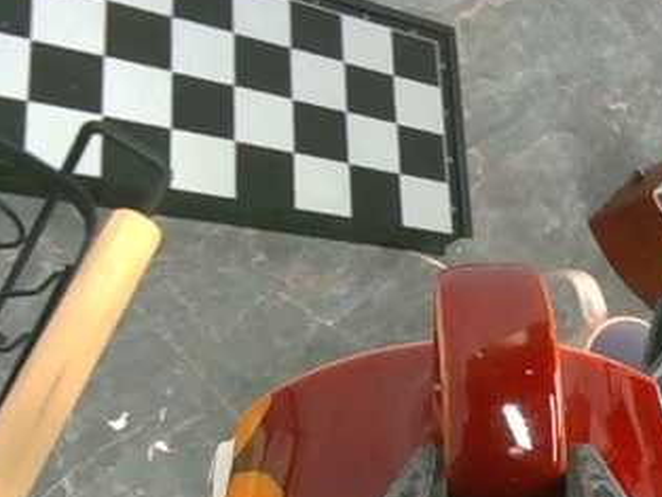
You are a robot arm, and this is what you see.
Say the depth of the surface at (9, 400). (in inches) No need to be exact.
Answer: 12 in
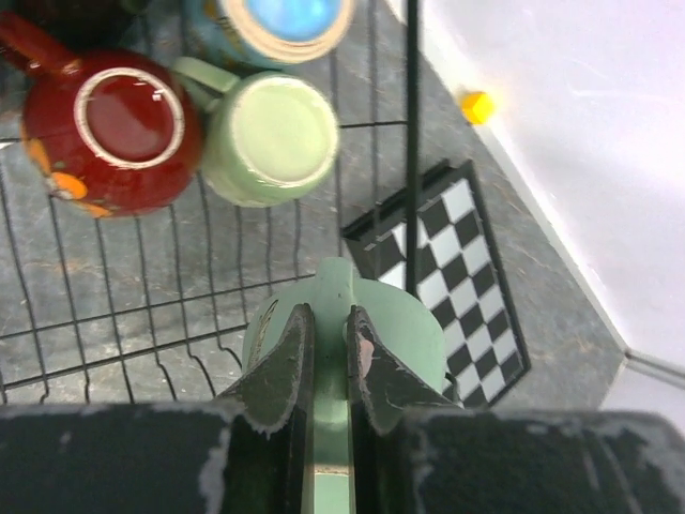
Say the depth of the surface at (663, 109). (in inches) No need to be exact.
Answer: 16 in
